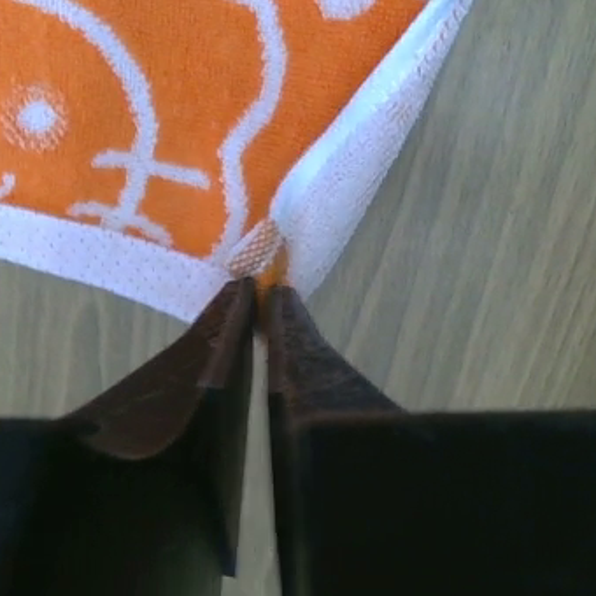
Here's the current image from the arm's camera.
the towel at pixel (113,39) sideways distance from gripper = 3.8 cm to the left
tool tip to the towel along axis = 6.4 cm
